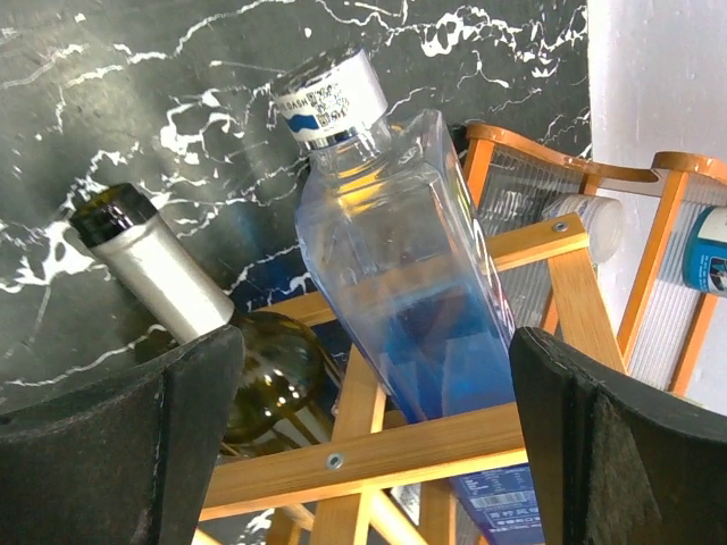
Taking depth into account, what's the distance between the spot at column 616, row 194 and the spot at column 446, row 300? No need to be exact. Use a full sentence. The spot at column 616, row 194 and the spot at column 446, row 300 are 381 mm apart.
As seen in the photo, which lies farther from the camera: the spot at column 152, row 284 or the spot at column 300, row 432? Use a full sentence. Measured from the camera, the farther of the spot at column 152, row 284 and the spot at column 300, row 432 is the spot at column 300, row 432.
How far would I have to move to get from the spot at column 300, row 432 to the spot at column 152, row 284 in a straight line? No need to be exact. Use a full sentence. The distance of the spot at column 300, row 432 from the spot at column 152, row 284 is about 95 mm.
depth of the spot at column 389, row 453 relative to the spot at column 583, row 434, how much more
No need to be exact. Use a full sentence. Depth-wise, the spot at column 389, row 453 exceeds the spot at column 583, row 434 by 92 mm.
